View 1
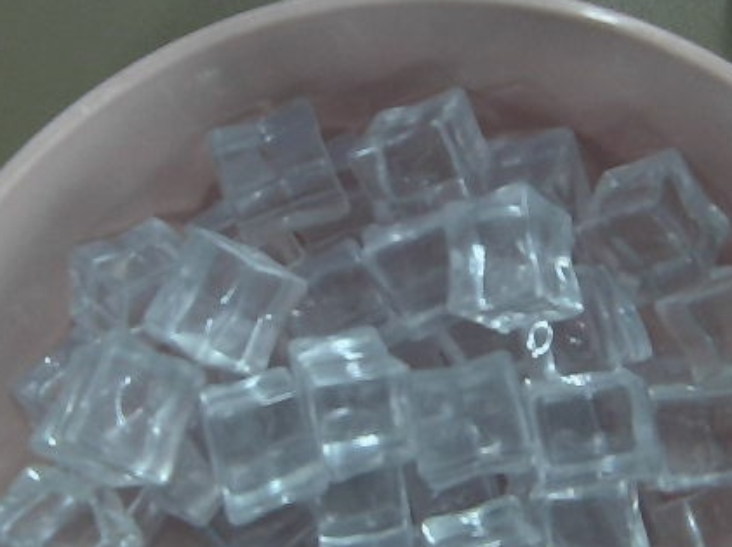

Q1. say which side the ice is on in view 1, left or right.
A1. Right

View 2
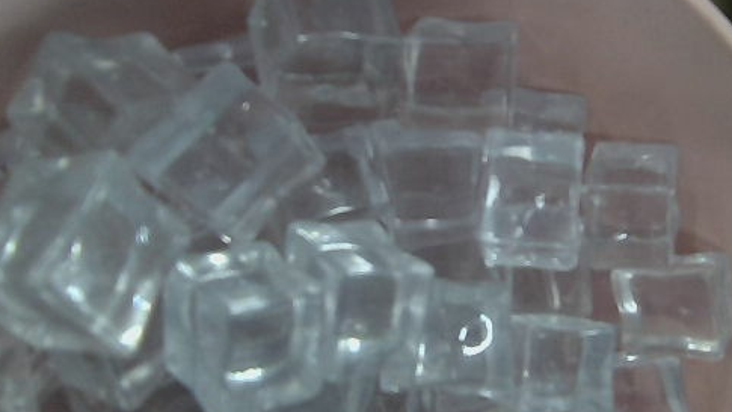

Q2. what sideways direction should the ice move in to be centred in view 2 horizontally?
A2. Left

